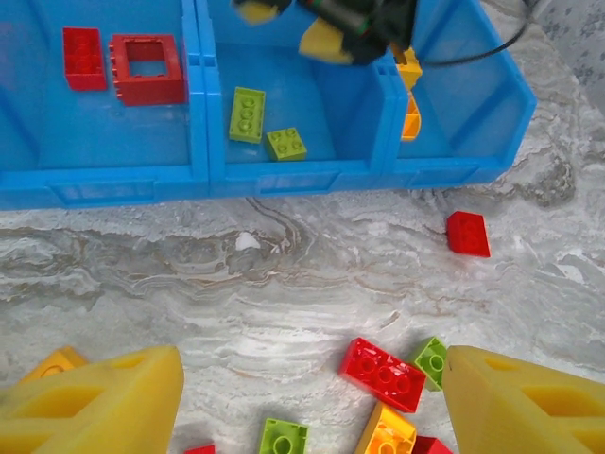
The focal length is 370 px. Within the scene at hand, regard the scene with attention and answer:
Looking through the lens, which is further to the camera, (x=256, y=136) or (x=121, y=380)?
(x=256, y=136)

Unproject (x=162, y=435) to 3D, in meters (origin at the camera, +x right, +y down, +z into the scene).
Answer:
(-0.033, 0.047, 0.083)

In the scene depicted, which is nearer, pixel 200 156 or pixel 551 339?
pixel 200 156

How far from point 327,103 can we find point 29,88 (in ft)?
0.91

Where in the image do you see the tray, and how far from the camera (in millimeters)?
[124, 185], 278 millimeters

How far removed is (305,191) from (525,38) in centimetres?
53.7

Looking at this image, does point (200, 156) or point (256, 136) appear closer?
point (200, 156)

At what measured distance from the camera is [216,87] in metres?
0.26

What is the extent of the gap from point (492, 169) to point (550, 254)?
0.433 feet

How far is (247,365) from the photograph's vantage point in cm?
29.1

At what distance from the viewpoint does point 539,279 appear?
0.40m

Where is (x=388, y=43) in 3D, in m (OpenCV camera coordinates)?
(0.052, -0.118, 0.236)

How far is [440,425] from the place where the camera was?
30.6 cm

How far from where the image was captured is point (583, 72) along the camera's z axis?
661mm

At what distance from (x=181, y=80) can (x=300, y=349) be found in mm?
274

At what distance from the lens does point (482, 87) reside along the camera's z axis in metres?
0.39

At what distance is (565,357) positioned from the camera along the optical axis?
0.36 m

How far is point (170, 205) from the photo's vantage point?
333mm
